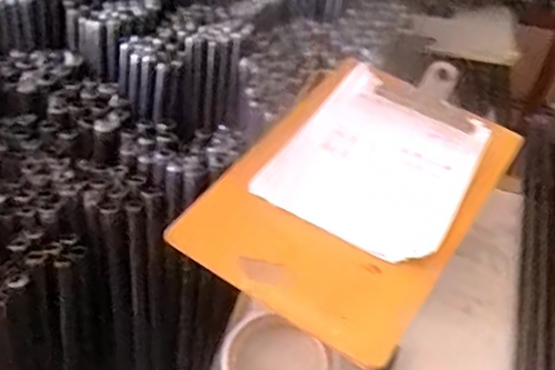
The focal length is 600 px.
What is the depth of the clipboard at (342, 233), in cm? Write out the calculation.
Edges: (412, 84), (272, 312)
Physical size ≈ 22.8 cm
Size in the image = √((412 − 272)² + (312 − 84)²) = 268 px
Distance = focal length × physical size / size in the image = 600 × 22.8 / 268 = 51.0 cm
